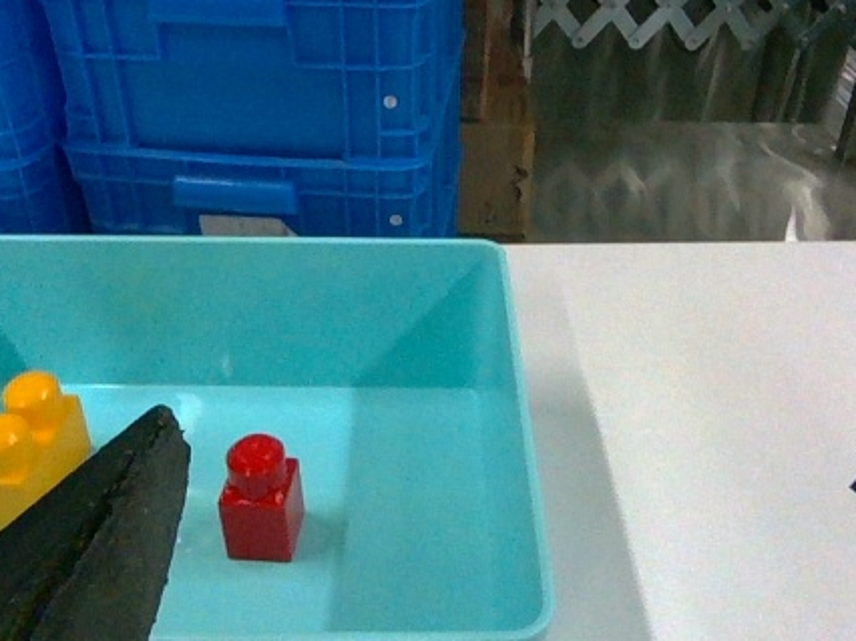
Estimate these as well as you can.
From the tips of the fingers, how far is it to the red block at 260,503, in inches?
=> 11in
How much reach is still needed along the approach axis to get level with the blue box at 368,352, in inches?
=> 12in
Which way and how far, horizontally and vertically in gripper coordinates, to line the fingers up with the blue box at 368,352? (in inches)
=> left by 2in and down by 9in
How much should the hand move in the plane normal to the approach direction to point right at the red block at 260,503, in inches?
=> left by 4in and down by 8in
